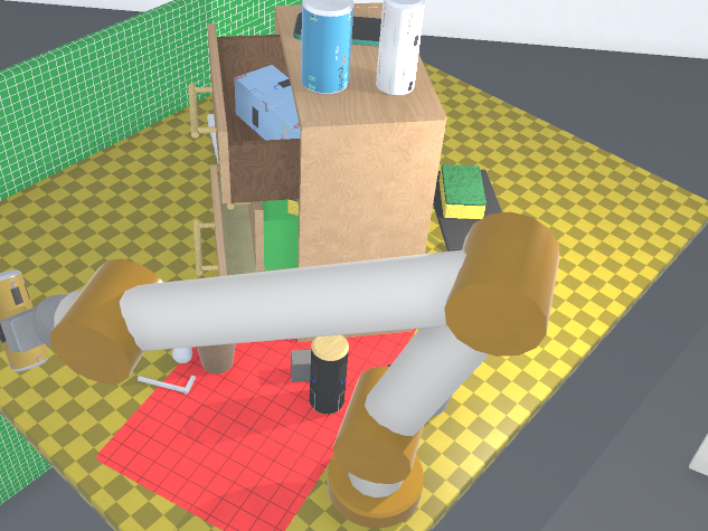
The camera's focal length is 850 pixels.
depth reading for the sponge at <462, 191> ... 1.3 m
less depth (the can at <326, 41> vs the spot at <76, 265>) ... the can at <326, 41>
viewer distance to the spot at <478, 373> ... 1.3 m
